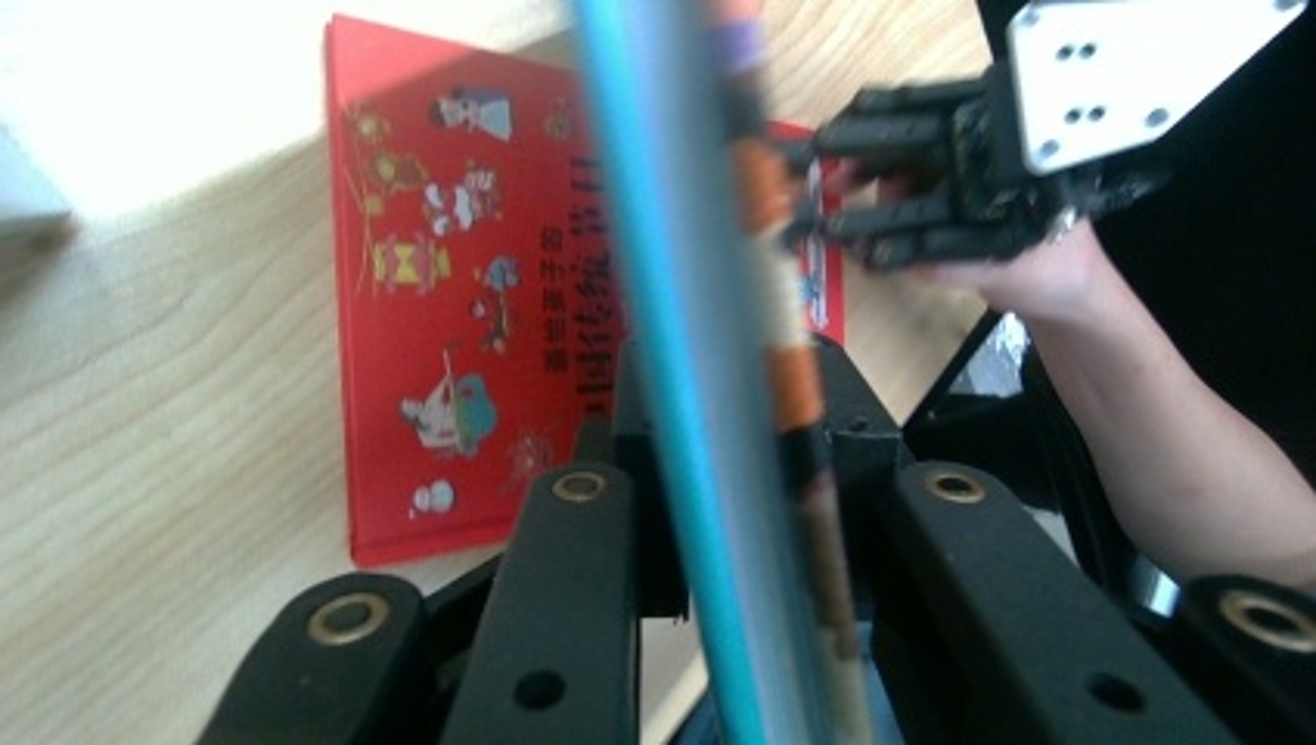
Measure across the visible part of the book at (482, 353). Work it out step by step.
Physical size ≈ 17.2 cm
Edge pixels: (467, 47), (492, 540)
Apparent size = √((492 − 467)² + (540 − 47)²) = 494 px
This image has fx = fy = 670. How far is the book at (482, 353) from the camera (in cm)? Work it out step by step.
Depth = focal length × physical size / apparent size = 670 × 17.2 / 494 = 23.3 cm
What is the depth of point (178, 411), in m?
0.19
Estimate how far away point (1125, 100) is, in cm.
20.8
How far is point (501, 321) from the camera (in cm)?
23.9
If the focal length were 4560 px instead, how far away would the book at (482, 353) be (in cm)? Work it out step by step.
Depth = focal length × physical size / apparent size = 4560 × 17.2 / 494 = 158.8 cm
